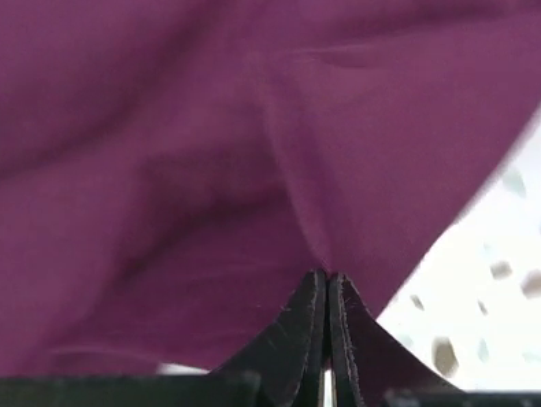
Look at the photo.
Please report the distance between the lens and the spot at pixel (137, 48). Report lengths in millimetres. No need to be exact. 245
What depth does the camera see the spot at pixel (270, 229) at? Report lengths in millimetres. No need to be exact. 250
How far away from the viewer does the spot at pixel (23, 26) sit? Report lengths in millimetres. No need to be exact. 244
